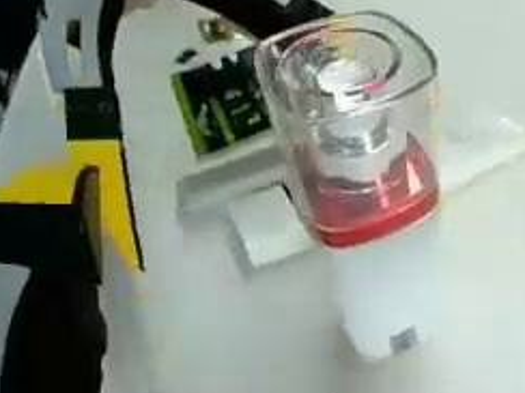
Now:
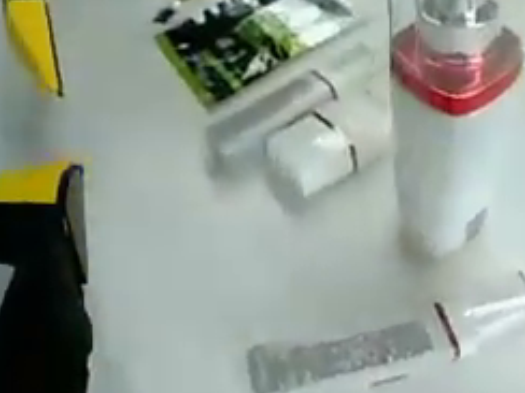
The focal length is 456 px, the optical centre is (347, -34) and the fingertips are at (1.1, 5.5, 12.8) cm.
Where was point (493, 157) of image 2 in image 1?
[414, 281]
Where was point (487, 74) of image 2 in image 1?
[393, 200]
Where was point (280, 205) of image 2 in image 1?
[237, 268]
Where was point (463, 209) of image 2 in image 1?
[384, 325]
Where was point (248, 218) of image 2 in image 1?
[206, 274]
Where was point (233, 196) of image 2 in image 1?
[197, 249]
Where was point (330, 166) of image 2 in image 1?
[289, 240]
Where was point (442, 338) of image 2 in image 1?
out of view
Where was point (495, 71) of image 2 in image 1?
[403, 199]
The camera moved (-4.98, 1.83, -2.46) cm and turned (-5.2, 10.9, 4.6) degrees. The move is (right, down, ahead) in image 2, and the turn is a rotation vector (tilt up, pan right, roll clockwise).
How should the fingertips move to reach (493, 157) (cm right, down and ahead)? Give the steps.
In image 1: (414, 281)
Lens distortion: large, but it has little effect on this depth
Without the rotation = (414, 281) rotated by (5.2, -10.9, -4.6) degrees = (347, 217)
Shift in x = 347 - 493 = -146 px
Pixels from centre = 347 - 347 = 0 px
Depth = (focal length · move right - pixels from centre · move ahead) / shift = (456 · (-4.98) - 0 · (-2.46)) / (-146) = (-2270.88 - 0) / (-146) = -2270.88 / (-146) = 15.6 cm
Right of the camera ≈ 5.5 cm
Down from the camera ≈ 7.2 cm
Offset = (right, down, depth) - fingertips = (5.5, 7.2, 15.6) - (1.1, 5.5, 12.8) = (4.4, 1.7, 2.8) cm
Between the fingers? no
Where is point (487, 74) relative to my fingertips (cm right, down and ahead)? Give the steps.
In image 1: (393, 200)
Lens distortion: large, but it has little effect on this depth
Without the rotation = (393, 200) rotated by (5.2, -10.9, -4.6) degrees = (322, 148)
Shift in x = 322 - 487 = -165 px
Pixels from centre = 322 - 347 = -25 px
Depth = (focal length · move right - pixels from centre · move ahead) / shift = (456 · (-4.98) - (-25) · (-2.46)) / (-165) = (-2270.88 - 61.5) / (-165) = -2332.38 / (-165) = 14.1 cm
Right of the camera ≈ 4.6 cm
Down from the camera ≈ 3.5 cm
Offset = (right, down, depth) - fingertips = (4.6, 3.5, 14.1) - (1.1, 5.5, 12.8) = (3.5, -2.0, 1.3) cm
Between the fingers? no
